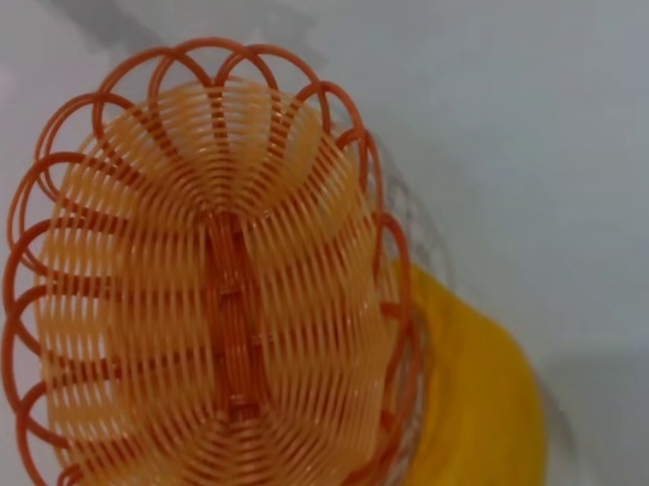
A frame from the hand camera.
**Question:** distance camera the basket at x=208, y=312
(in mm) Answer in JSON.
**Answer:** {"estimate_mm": 253}

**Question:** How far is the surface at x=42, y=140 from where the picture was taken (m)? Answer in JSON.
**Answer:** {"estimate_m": 0.329}

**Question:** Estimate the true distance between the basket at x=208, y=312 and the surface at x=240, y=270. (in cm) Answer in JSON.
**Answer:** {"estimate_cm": 1.9}

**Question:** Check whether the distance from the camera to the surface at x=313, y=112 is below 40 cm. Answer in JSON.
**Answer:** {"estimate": true}

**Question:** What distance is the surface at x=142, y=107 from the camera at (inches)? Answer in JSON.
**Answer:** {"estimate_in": 11.0}

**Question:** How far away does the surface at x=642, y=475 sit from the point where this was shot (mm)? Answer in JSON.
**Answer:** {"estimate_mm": 225}

